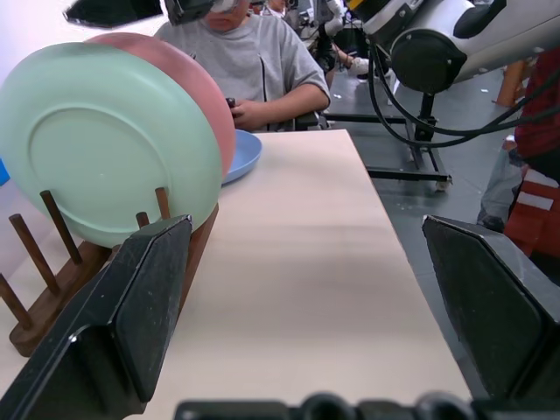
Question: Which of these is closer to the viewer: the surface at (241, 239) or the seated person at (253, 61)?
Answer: the surface at (241, 239)

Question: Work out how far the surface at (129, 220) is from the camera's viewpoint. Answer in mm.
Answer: approximately 311 mm

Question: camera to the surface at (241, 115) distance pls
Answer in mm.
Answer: approximately 907 mm

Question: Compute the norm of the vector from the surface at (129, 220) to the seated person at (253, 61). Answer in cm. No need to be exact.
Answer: approximately 82 cm

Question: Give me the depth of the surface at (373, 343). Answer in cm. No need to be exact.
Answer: approximately 26 cm

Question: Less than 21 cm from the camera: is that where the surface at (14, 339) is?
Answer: no

